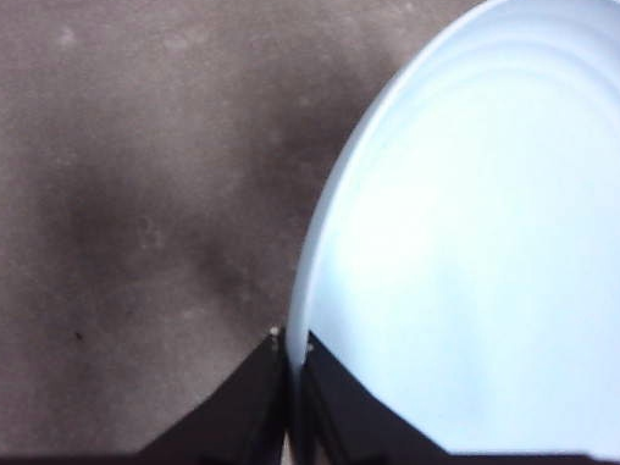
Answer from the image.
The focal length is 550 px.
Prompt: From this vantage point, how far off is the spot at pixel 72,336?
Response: about 29.9 centimeters

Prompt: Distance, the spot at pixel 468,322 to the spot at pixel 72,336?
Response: about 21.5 centimeters

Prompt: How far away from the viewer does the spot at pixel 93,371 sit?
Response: about 29.5 centimeters

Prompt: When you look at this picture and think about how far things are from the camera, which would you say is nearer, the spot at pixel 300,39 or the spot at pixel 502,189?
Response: the spot at pixel 502,189

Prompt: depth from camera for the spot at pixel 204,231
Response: about 33.6 centimeters

